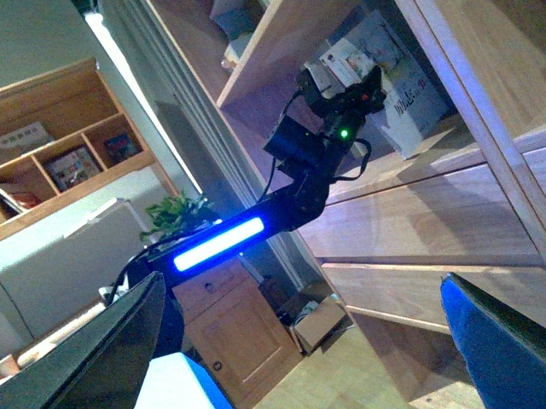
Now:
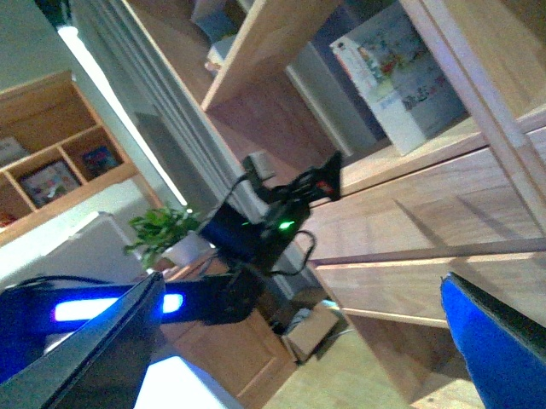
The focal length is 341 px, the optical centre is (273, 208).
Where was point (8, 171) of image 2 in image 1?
[34, 155]
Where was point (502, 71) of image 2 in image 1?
[503, 90]
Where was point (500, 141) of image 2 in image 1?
[498, 159]
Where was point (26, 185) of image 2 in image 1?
[51, 169]
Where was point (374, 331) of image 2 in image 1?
[376, 330]
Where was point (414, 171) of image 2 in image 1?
[415, 181]
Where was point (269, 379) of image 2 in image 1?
[274, 367]
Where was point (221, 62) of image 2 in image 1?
[237, 60]
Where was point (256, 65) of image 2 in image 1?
[270, 64]
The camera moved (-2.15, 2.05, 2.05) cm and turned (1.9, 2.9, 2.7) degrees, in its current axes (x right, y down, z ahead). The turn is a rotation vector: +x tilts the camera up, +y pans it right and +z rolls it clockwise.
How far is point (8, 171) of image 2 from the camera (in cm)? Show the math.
Match in image 1: (34, 155)
Lens distortion: small
Without the rotation = (34, 155) rotated by (-1.9, -2.9, -2.7) degrees = (6, 177)
Disparity in y = 177 - 171 = 6 px, too small to triangulate
Depth: about 131.9 cm
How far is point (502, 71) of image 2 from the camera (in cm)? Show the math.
Match in image 1: (503, 90)
Lens distortion: small
Without the rotation = (503, 90) rotated by (-1.9, -2.9, -2.7) degrees = (471, 96)
Disparity in x = 471 - 502 = -31 px
Pixels from centre = 471 - 273 = 198 px
Depth = (focal length * move right - pixels from centre * move ahead) / disparity = (341 * (-2.15) - 198 * 2.05) / (-31) = (-733.15 - 405.9) / (-31) = -1139.05 / (-31) = 36.7 cm
